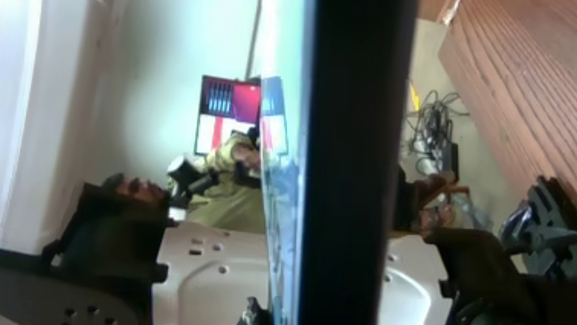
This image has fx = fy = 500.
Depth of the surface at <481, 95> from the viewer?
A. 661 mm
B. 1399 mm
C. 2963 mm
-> A. 661 mm
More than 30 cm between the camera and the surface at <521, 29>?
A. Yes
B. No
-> A. Yes
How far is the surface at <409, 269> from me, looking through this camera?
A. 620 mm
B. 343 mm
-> B. 343 mm
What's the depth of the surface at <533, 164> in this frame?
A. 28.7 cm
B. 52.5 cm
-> B. 52.5 cm
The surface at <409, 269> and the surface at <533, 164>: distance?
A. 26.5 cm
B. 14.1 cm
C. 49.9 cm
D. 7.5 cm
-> A. 26.5 cm
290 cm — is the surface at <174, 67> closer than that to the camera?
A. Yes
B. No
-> B. No
